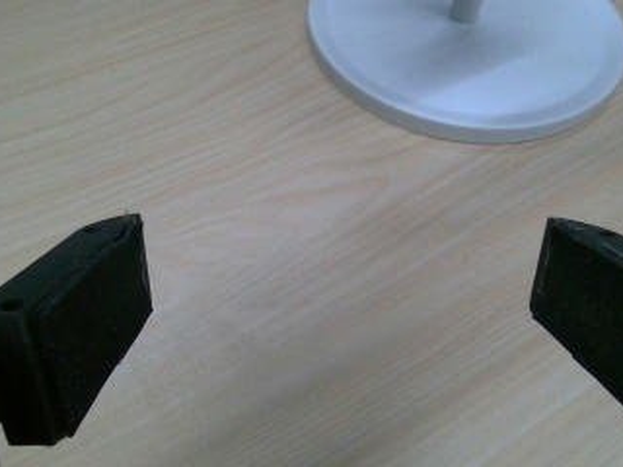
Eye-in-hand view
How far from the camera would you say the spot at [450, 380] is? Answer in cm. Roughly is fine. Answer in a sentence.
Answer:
The camera sees the spot at [450, 380] at a depth of 18 cm.
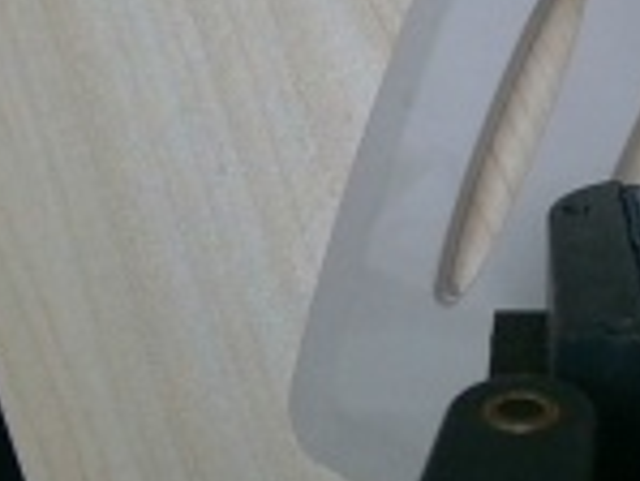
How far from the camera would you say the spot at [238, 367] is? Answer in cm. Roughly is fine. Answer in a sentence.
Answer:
The camera sees the spot at [238, 367] at a depth of 13 cm.
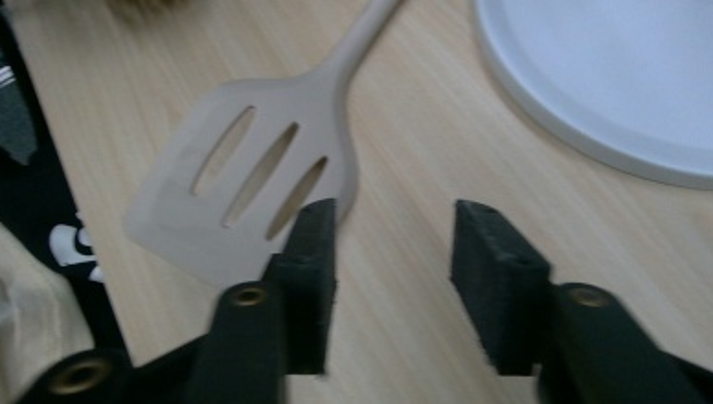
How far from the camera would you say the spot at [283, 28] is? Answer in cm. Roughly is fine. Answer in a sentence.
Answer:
The camera sees the spot at [283, 28] at a depth of 22 cm.
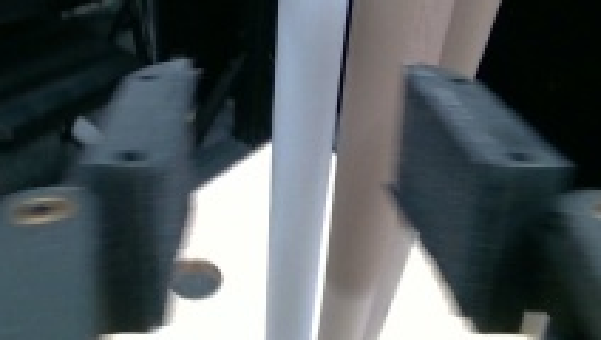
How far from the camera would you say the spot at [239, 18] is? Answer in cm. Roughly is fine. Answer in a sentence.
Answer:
The camera sees the spot at [239, 18] at a depth of 162 cm.
